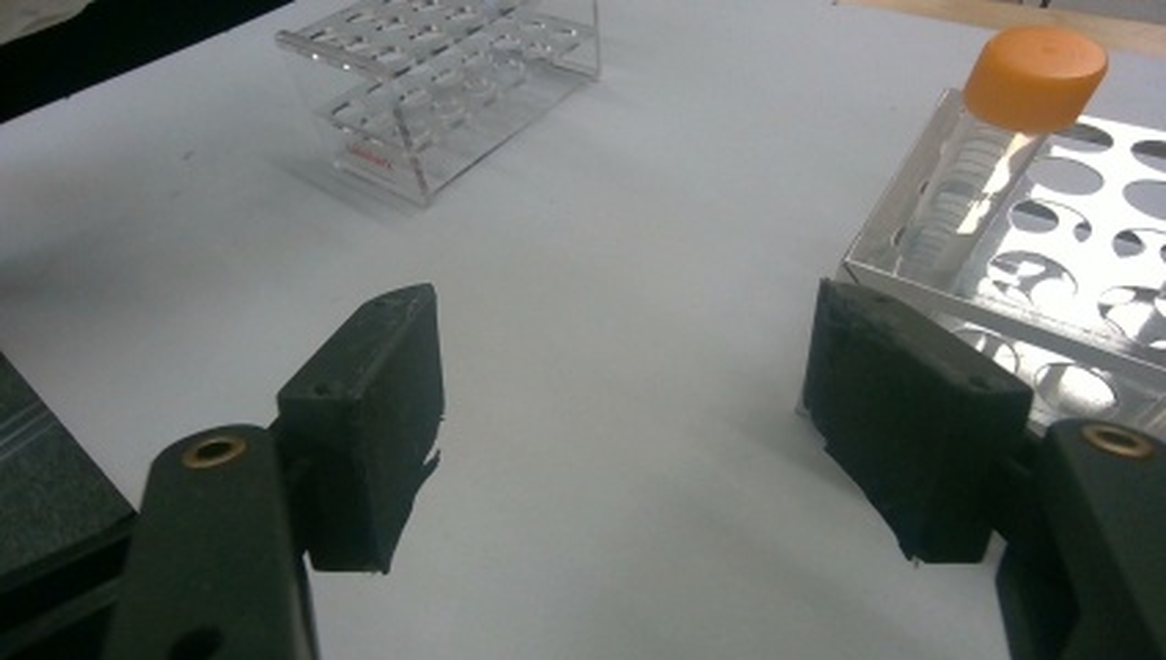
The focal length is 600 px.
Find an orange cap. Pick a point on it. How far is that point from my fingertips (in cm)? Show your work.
Where the fingertips would meet: pixel (629, 364), depth ≈ 11.2 cm
Orange cap: pixel (1038, 72), depth ≈ 10.9 cm
Forward = object depth − fingertip depth = 10.9 − 11.2 = -0.3 cm
Right of the fingertips ≈ 7.5 cm
Down from the fingertips ≈ -5.4 cm
Total distance = √(forward² + right² + down²) = √((-0.3)² + 7.5² + (-5.4)²) = 9.2 cm
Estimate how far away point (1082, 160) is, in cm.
17.2
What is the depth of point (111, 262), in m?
0.30
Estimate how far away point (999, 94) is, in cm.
11.4
